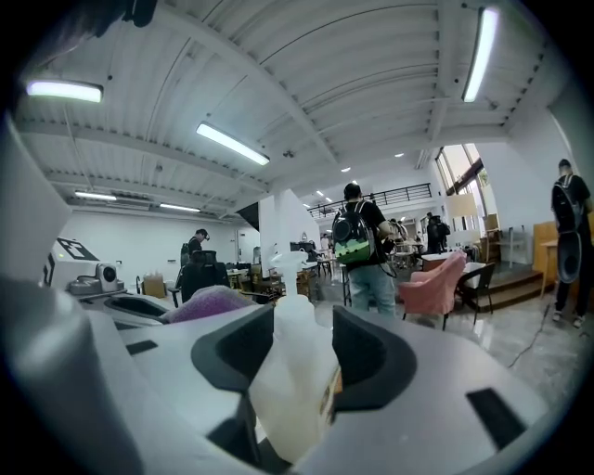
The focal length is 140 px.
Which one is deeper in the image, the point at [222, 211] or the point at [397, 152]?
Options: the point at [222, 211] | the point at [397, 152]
the point at [222, 211]
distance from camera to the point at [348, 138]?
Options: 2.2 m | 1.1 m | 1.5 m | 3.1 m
2.2 m
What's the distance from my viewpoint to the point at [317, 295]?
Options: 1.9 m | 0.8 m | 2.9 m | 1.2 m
2.9 m
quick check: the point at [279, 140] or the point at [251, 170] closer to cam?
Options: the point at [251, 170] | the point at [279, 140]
the point at [279, 140]
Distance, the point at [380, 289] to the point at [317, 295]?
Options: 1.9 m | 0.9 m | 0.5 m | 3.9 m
1.9 m
